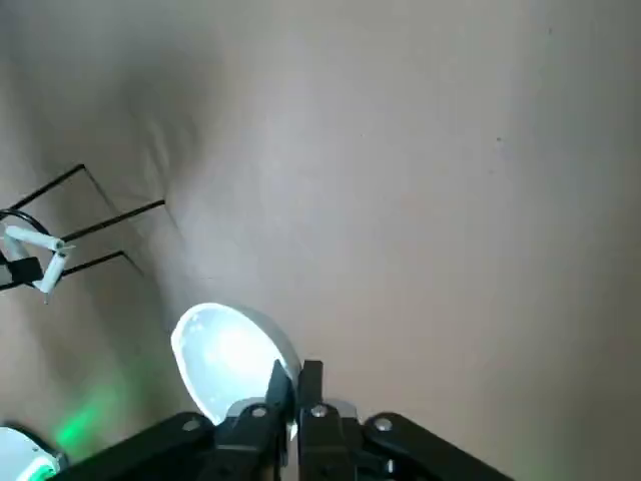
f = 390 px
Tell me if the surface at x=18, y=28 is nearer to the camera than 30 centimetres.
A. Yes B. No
B
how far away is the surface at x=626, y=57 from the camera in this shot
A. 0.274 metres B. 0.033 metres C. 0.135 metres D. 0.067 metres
A
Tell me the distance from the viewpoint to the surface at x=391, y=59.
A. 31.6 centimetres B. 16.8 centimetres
A
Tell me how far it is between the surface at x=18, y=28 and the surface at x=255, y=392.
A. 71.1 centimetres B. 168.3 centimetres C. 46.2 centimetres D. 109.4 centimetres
C
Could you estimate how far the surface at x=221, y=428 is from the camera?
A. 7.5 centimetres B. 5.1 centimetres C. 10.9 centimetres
C
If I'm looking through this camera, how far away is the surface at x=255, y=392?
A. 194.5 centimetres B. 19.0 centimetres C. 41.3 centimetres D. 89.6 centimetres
B
